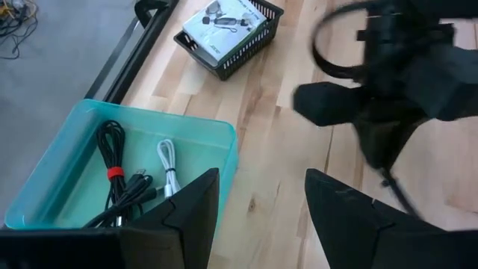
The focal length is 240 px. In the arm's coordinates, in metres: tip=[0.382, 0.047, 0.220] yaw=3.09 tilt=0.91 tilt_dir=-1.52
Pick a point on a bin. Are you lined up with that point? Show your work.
Bin: at (75, 142)
Where the gripper would land if lowered vertically: (276, 245)
Error right in the image ≈ -0.283 m
Error up in the image ≈ 0.139 m
Image right, in the arm's axes = (cos(yaw), sin(yaw)) = (cos(3.09), sin(3.09)) = (-0.999, 0.052)
Image up, in the arm's axes = (-sin(yaw), cos(yaw)) = (-0.052, -0.999)
Move = error right × image right + error up × image up = -0.283 × (-0.999, 0.052) + 0.139 × (-0.052, -0.999) = (0.275, -0.154) m
Target = tip + move = (0.382, 0.047) + (0.275, -0.154) = (0.657, -0.107) m
Distance to move = √(0.275² + (-0.154)²) = 0.315 m
Lined up (within 0.02 m)? 0.315 ≥ 0.02, so no
